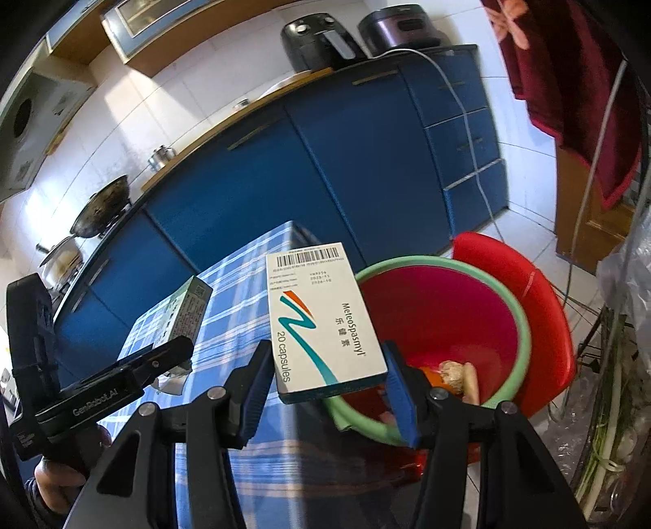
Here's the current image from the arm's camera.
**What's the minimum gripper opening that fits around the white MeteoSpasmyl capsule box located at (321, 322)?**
4.8 centimetres

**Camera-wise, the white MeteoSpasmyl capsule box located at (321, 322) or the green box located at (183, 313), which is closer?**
The white MeteoSpasmyl capsule box

